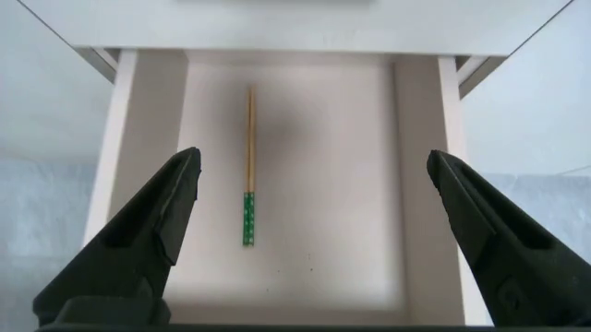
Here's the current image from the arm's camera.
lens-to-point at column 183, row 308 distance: 0.394 meters.
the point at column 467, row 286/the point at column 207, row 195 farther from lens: The point at column 207, row 195.
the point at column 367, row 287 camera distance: 0.407 meters.
